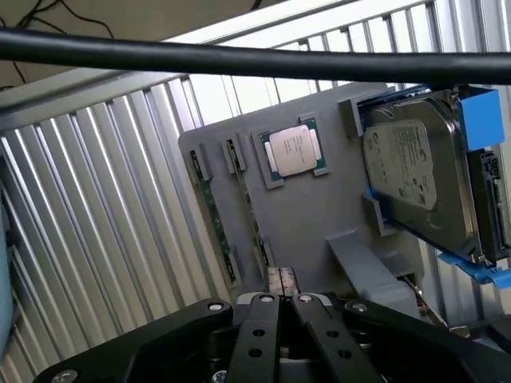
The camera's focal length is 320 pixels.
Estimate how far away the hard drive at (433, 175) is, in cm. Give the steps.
True span: about 10.2 cm
Edge pixels: (420, 89), (445, 250)
Apparent span = sqrt((445 - 420)^2 + (250 - 89)^2) = 163 px
Depth = focal length * true span / apparent span = 320 * 10.2 / 163 = 20.0 cm
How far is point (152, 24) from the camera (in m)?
1.077
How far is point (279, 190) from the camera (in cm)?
31.6
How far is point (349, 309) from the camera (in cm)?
10.5
